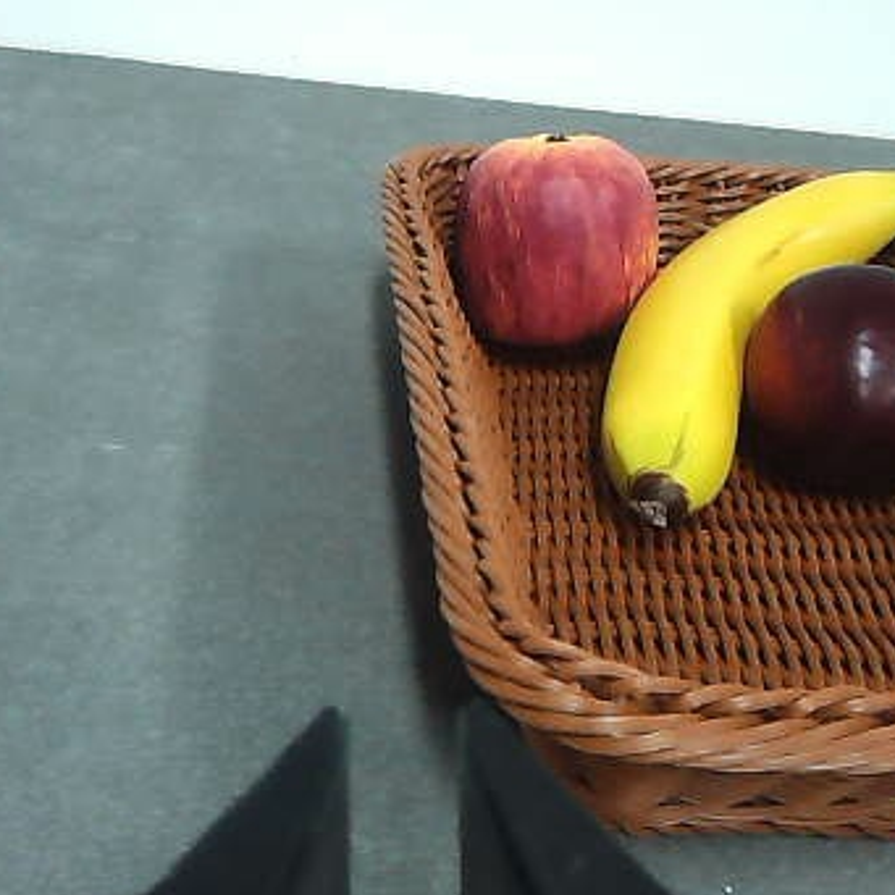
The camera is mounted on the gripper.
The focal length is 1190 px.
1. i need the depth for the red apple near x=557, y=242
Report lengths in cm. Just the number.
37.9
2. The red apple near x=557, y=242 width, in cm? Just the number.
6.6
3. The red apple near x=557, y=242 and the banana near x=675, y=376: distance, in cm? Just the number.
6.8
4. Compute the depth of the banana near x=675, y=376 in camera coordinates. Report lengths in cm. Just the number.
33.7
